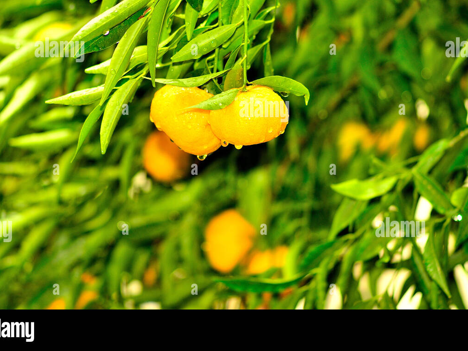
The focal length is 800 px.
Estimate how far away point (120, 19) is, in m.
0.60
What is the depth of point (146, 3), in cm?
61.8
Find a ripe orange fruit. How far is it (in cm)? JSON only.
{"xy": [251, 117], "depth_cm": 59.0}
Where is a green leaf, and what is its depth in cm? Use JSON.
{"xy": [156, 30], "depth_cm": 59.6}
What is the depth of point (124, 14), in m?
0.61
